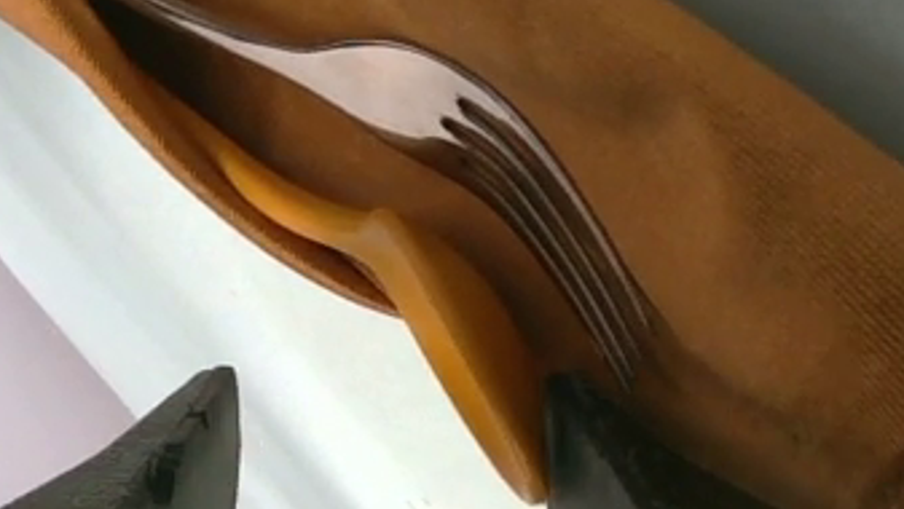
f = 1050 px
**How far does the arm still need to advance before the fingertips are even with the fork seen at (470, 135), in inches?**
The forward offset of the fork seen at (470, 135) from the gripper's fingertips along the approach axis is 0.3 inches.

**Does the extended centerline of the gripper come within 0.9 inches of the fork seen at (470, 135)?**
no

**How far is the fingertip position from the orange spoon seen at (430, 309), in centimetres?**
Right now, the orange spoon seen at (430, 309) is 2.0 centimetres from the gripper tips.

